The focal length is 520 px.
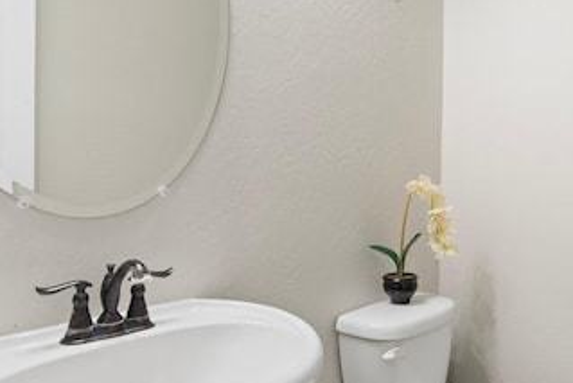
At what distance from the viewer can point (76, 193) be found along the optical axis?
3.37 ft

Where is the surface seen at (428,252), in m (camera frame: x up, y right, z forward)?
(-0.21, 0.48, 1.70)

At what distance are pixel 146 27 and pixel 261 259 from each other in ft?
1.83

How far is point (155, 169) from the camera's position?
111cm

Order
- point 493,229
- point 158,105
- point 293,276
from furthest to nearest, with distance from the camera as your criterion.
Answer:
1. point 493,229
2. point 293,276
3. point 158,105

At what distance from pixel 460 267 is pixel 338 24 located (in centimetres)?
89

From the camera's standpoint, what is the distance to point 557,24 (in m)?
1.40

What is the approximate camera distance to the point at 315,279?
1.37 m

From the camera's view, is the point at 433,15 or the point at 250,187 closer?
the point at 250,187

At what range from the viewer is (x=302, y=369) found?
78 centimetres

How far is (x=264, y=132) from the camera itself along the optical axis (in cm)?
126

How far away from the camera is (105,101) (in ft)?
3.49

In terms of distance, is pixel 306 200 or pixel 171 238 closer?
pixel 171 238

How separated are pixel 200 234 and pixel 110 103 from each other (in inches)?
12.4

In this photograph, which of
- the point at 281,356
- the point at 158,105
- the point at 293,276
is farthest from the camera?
the point at 293,276

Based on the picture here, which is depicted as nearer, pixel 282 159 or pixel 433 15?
pixel 282 159

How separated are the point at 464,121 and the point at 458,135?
0.17 ft

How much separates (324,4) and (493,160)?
2.35ft

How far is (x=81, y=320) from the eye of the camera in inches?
37.8

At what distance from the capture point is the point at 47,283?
3.28 ft

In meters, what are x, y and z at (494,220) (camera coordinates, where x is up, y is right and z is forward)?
(-0.09, 0.67, 1.58)

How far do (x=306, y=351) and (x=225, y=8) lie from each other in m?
0.76

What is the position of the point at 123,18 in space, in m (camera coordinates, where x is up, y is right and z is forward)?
(0.34, -0.30, 1.08)
